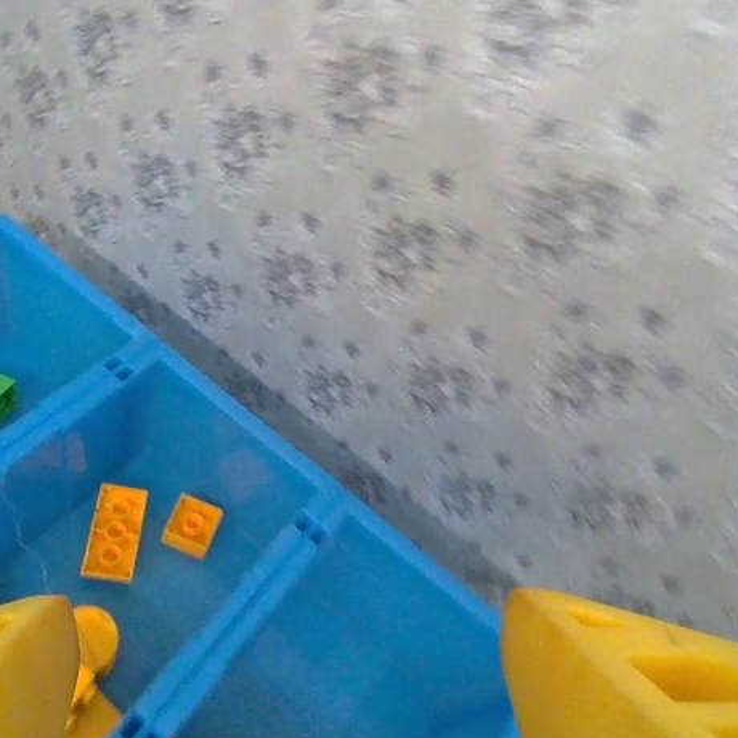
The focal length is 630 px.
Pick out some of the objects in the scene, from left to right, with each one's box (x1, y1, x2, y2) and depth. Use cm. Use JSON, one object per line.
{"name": "yellow toy brick", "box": [80, 485, 148, 582], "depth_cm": 40.9}
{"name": "yellow toy brick", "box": [162, 494, 223, 560], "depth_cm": 44.1}

